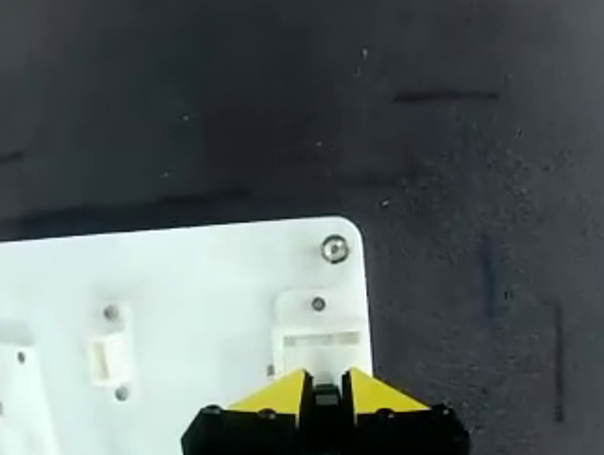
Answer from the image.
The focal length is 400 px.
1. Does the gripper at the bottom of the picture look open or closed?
nearly closed
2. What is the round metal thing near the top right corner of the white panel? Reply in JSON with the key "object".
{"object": "screw"}
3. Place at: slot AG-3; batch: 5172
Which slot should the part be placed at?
AG-3
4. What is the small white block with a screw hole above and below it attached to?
the white board
5. In this image, is the white socket block at pixel x=315, y=328 over 16 cm away from the camera?
No.
